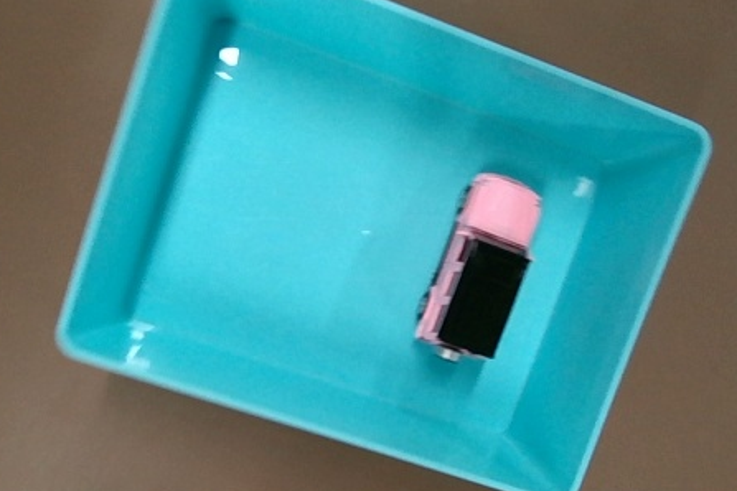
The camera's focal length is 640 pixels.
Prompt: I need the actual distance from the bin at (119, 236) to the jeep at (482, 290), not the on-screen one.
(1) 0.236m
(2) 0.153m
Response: (1)

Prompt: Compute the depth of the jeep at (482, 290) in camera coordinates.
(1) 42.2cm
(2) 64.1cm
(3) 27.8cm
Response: (1)

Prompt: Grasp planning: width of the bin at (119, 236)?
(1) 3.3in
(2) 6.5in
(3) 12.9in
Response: (3)

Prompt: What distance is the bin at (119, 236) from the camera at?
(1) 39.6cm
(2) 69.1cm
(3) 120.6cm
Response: (1)

